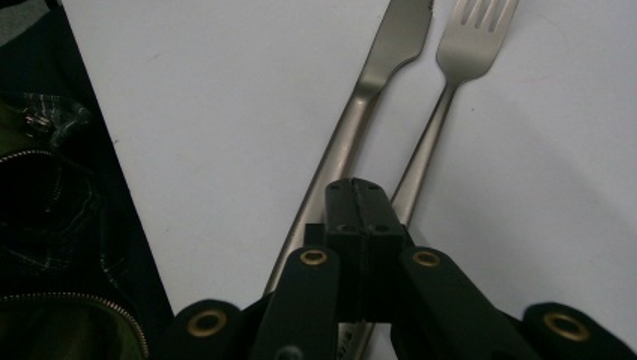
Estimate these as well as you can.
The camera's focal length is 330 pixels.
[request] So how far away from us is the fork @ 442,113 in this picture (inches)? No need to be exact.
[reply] 5
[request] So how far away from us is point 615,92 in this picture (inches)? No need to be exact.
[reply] 5
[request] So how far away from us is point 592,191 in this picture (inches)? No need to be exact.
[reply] 4
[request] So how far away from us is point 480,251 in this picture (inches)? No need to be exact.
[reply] 4
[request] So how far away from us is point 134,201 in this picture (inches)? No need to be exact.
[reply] 5
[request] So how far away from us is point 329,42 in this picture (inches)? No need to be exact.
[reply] 6
